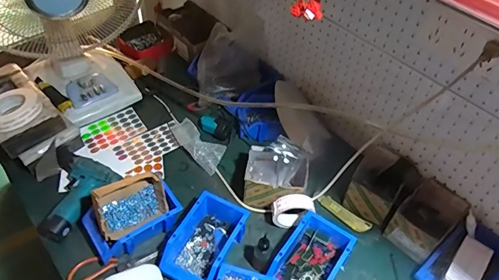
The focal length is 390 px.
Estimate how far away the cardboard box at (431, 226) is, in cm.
85.8
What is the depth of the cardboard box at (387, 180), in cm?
91.2
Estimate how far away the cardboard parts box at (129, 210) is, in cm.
80.4
